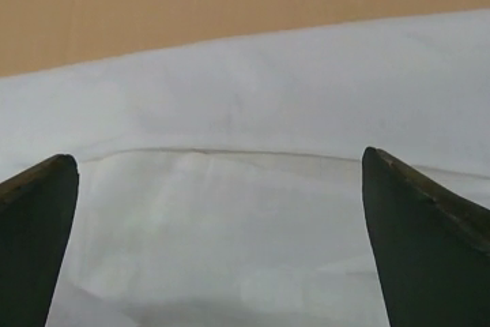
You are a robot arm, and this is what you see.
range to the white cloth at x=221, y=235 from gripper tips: 0.206 metres
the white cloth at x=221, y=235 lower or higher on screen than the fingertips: lower
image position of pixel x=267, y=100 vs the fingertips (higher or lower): higher
